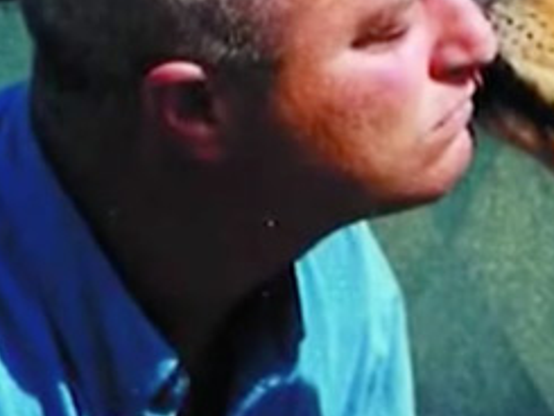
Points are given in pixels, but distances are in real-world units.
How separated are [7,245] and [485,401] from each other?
8.22m

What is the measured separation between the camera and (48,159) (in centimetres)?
223

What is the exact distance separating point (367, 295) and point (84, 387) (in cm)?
52

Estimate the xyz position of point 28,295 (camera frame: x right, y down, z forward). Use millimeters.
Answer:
(-176, 62, 2185)

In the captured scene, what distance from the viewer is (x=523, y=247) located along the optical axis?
10235 mm

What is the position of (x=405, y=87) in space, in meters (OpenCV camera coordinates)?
(0.09, -0.09, 2.21)

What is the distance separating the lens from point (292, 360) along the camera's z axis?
2472 mm

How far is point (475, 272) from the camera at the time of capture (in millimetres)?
10358

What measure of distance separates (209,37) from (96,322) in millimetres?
229

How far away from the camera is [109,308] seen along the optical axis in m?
2.20

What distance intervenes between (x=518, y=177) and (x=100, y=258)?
8.03 m

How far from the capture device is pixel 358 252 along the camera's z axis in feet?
8.76

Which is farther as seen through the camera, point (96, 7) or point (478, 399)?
point (478, 399)

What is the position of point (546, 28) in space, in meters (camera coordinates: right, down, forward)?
(0.43, -0.28, 4.86)

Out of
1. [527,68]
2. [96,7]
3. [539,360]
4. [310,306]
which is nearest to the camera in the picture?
[96,7]

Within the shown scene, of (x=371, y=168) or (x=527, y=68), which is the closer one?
(x=371, y=168)

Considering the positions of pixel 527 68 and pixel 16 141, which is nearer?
pixel 16 141

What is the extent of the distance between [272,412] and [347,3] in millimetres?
467

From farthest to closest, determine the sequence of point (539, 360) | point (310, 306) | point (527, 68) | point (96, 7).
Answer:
point (539, 360) > point (527, 68) > point (310, 306) > point (96, 7)

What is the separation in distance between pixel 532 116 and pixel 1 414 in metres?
2.85

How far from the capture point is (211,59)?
2.13 metres

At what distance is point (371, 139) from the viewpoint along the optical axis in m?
2.21

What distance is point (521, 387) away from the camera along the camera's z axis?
10.3 meters
